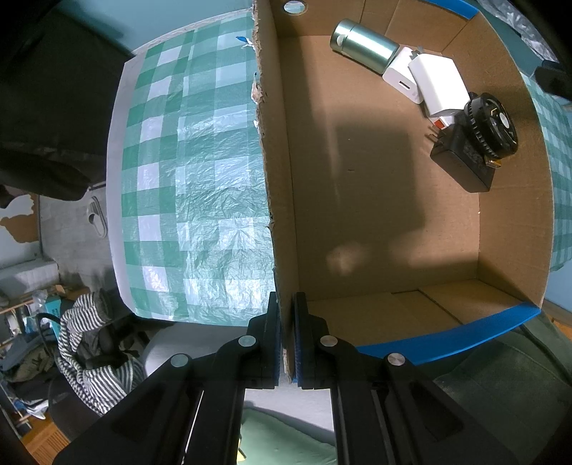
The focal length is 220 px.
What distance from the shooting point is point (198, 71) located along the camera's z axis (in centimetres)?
18.7

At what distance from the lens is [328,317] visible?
0.169 meters

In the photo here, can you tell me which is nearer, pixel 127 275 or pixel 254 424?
pixel 127 275

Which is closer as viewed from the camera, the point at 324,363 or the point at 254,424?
the point at 324,363

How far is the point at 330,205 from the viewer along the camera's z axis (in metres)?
0.195

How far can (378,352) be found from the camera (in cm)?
10.6

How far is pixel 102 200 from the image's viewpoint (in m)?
0.991

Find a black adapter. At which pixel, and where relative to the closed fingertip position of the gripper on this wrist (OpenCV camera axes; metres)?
(462, 160), offset (0.160, -0.107, 0.009)

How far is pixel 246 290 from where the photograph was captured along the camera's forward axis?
21.3 cm

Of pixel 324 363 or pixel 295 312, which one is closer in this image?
pixel 324 363

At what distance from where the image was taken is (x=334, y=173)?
0.191 m

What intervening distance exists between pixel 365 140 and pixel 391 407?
0.205m

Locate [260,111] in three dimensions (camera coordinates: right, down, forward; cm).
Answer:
(-1.1, -5.7, 8.4)

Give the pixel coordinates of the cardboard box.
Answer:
(275, 200)

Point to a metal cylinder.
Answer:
(364, 46)

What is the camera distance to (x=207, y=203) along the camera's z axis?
207 mm

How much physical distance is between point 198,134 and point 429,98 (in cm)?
23.2

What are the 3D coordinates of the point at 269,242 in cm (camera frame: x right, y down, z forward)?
(-1.4, 0.2, 20.6)

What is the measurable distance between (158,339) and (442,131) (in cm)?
90.0

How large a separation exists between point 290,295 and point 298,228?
8.6cm
